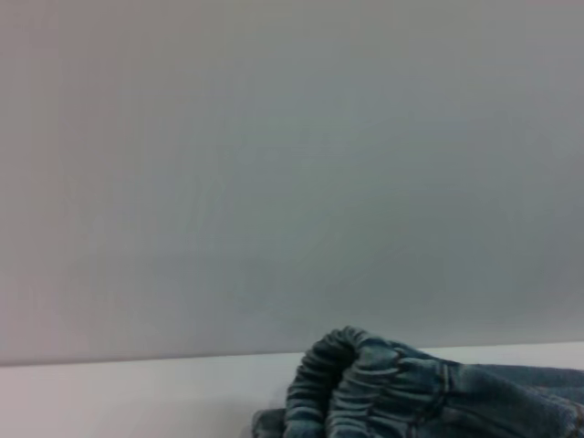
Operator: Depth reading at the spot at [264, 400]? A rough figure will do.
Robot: 31 centimetres
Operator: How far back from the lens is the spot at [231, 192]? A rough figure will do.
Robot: 26 centimetres
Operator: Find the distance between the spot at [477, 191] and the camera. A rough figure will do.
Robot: 30 centimetres
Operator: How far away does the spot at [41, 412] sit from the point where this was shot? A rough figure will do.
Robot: 28 centimetres
